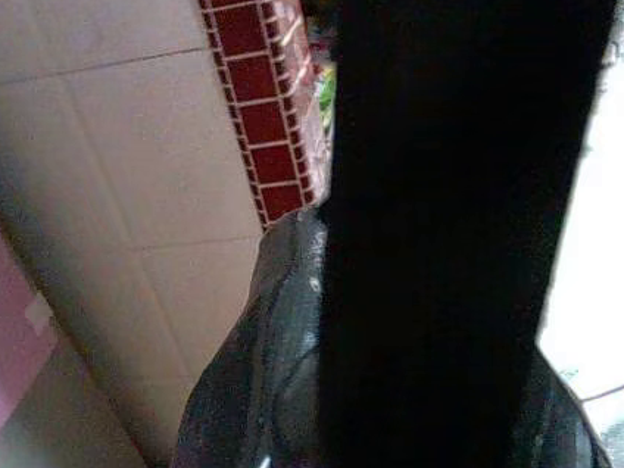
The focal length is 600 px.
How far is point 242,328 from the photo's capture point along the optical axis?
0.076 meters

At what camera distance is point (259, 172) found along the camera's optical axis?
0.689m

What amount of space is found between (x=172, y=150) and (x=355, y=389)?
0.666m

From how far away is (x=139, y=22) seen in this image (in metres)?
0.619

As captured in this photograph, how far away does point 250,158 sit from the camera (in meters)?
0.680

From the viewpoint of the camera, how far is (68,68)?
663 mm

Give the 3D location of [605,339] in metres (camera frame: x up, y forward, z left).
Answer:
(-0.196, 1.109, -0.547)

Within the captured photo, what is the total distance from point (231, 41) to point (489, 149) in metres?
0.595

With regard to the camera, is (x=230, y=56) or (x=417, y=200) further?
(x=230, y=56)

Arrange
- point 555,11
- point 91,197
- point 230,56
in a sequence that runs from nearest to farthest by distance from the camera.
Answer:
point 555,11 → point 230,56 → point 91,197

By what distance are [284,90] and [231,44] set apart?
7.0 centimetres

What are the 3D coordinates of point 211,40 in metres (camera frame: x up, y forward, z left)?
(0.197, 0.613, 0.103)

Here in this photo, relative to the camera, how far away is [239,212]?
2.390 ft

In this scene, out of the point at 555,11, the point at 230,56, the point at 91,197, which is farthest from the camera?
the point at 91,197

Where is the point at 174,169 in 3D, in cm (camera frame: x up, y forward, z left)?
(7.6, 71.2, 16.2)

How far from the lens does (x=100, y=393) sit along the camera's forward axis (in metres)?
0.804

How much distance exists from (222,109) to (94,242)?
0.899 feet

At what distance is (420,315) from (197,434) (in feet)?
0.091

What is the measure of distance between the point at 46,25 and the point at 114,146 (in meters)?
0.145

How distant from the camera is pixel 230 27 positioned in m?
0.602

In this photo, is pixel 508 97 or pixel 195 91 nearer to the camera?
pixel 508 97

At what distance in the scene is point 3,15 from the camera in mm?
640

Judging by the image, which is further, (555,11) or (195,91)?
(195,91)
